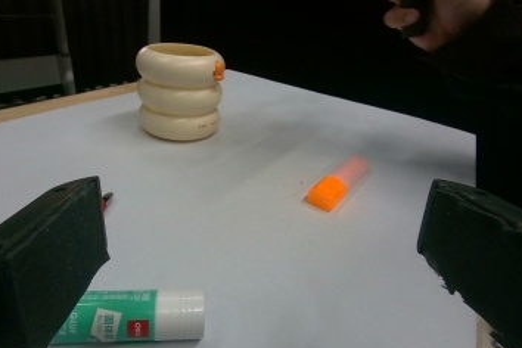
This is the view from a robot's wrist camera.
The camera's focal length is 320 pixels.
(1) Would a ruler show the holder at (180, 92) as wider than 4cm? True or false?
Solution: True.
(2) For this photo, is the holder at (180, 92) or the glue stick at (133, 314) closer to the camera?
Solution: glue stick
(3) the depth at the highlighter at (338, 183)? (in cm) Leave out the unit.
Solution: 30.9
